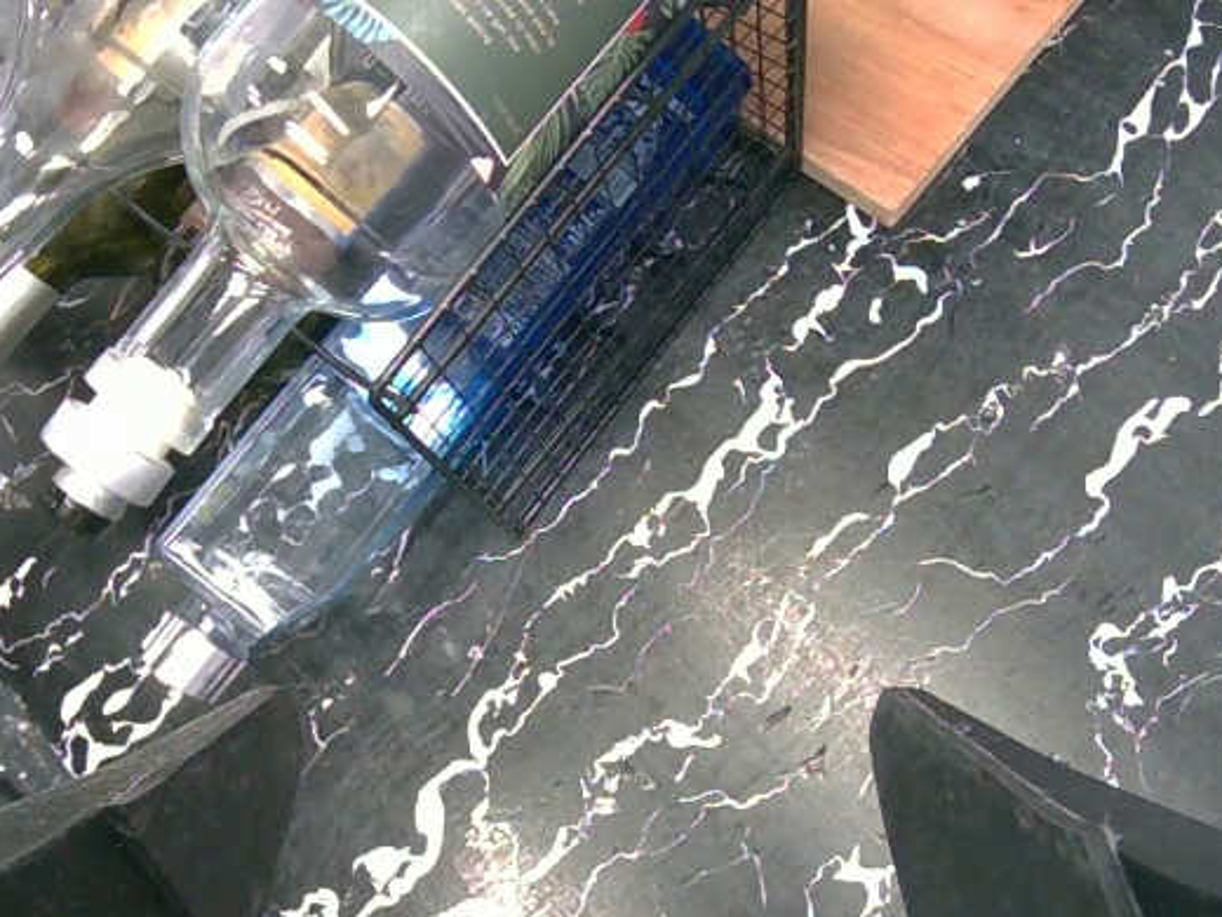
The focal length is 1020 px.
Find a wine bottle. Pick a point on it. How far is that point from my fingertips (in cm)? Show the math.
Where the fingertips would meet: pixel (585, 705), depth: about 14.9 cm
Wine bottle: pixel (351, 158), depth: about 25.7 cm
Forward = object depth - fingertip depth = 25.7 - 14.9 = 10.8 cm
Right of the fingertips: about -6.1 cm
Down from the fingertips: about -12.4 cm
Total distance = sqrt(forward^2 + right^2 + down^2) = sqrt(10.8^2 + (-6.1)^2 + (-12.4)^2) = 17.5 cm
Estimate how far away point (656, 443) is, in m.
0.420
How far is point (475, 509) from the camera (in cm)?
42.8
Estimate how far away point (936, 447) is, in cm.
40.0
